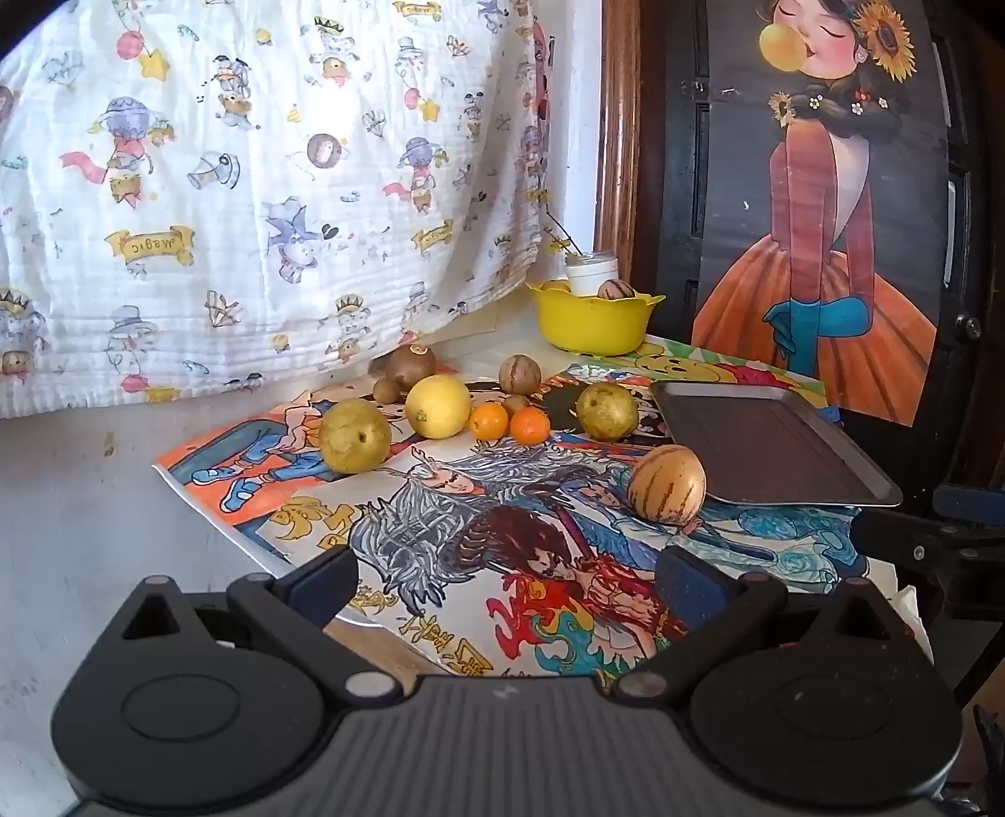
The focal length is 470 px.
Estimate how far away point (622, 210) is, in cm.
75.0
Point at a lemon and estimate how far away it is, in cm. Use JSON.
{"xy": [437, 406], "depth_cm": 36.8}
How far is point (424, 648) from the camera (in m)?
0.168
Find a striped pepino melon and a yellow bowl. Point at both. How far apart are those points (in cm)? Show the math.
Striped pepino melon: at (668, 484), depth ≈ 27.5 cm
Yellow bowl: at (594, 321), depth ≈ 64.7 cm
Offset in the image plane ≈ 19.7 cm
Depth offset = 64.7 - 27.5 = 37.2 cm
Straight-line distance = sqrt(offset in the image plane^2 + depth offset^2) = sqrt(19.7^2 + 37.2^2) = 42.1 cm
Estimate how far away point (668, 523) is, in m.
0.289
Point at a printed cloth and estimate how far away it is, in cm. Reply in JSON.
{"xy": [264, 189], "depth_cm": 29.7}
